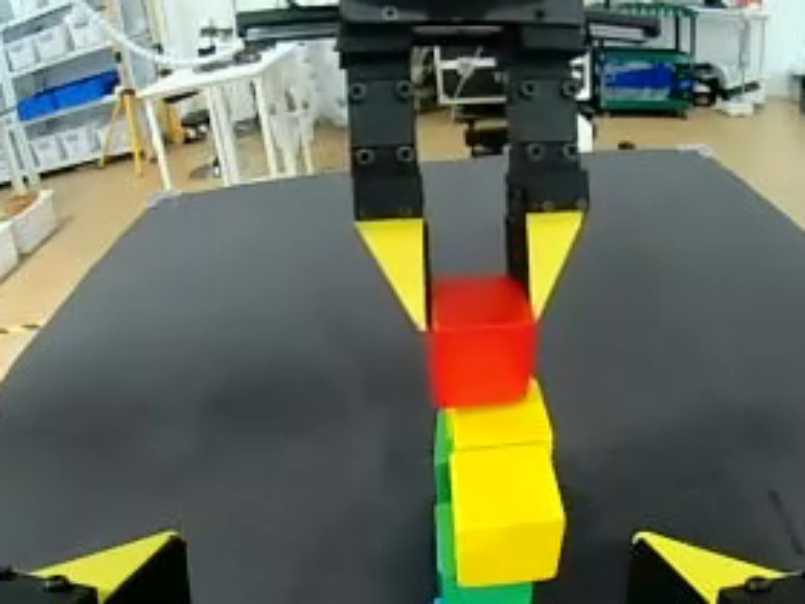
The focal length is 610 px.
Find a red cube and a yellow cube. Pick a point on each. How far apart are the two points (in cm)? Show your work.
Red cube: pixel (484, 335), depth ≈ 18.0 cm
Yellow cube: pixel (504, 487), depth ≈ 16.6 cm
Offset in the image plane ≈ 4.3 cm
Depth offset = 18.0 − 16.6 = 1.4 cm
Straight-line distance = √(offset in the image plane² + depth offset²) = √(4.3² + 1.4²) = 4.5 cm
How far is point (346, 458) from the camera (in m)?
0.305
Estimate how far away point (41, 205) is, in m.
2.764
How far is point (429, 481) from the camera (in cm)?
28.7
